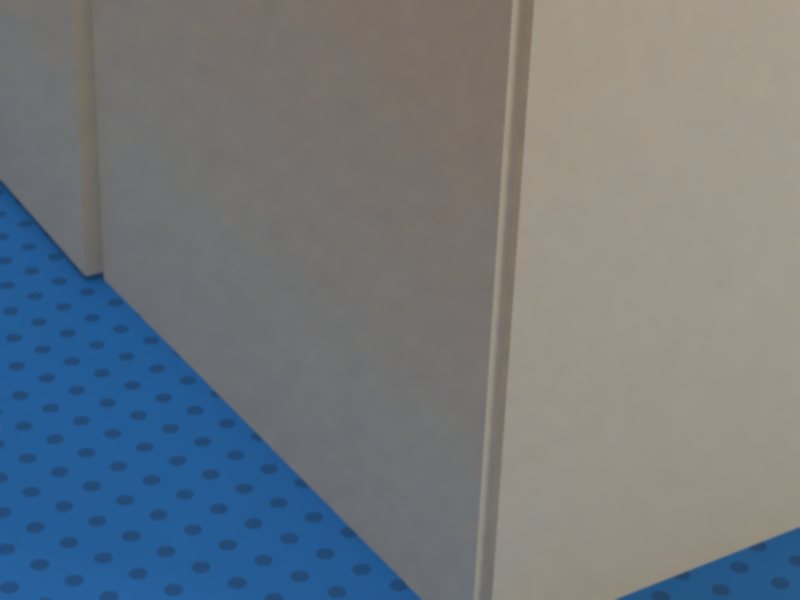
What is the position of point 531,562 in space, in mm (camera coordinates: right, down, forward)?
(47, 94, 745)

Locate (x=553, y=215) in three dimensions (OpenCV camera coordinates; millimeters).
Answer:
(50, -27, 673)

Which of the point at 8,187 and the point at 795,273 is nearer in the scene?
the point at 795,273

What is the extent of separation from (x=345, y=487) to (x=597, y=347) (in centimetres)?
14.4

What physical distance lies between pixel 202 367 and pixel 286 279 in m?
0.109

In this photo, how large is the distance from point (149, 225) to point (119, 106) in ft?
0.177

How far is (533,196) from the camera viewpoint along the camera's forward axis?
2.179 ft

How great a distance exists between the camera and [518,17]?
0.632 m

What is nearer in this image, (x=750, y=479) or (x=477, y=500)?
(x=477, y=500)

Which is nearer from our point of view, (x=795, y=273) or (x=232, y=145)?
(x=795, y=273)

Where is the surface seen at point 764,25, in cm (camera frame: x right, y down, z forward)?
(12.1, -9.1, 68.6)

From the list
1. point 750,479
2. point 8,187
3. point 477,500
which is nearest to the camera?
point 477,500

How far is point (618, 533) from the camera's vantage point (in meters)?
0.765

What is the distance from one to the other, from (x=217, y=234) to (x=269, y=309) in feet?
0.151

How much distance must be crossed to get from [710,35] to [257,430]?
0.289 metres

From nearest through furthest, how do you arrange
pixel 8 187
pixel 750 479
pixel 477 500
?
pixel 477 500 → pixel 750 479 → pixel 8 187

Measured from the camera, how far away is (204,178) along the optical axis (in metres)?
0.852

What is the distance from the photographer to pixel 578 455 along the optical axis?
733 millimetres

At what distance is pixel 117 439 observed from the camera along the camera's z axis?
863 mm

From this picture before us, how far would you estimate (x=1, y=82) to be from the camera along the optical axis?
1.018 m

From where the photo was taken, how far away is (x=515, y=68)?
640mm

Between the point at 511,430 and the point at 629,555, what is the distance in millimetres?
96

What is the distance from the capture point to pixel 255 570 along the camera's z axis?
789mm
